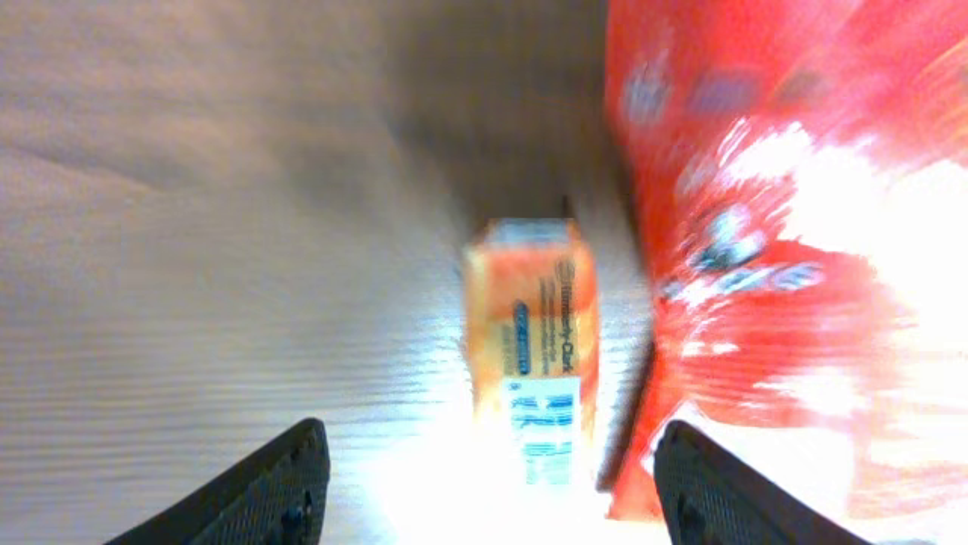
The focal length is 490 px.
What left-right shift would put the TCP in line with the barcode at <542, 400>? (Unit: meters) Right by 0.011 m
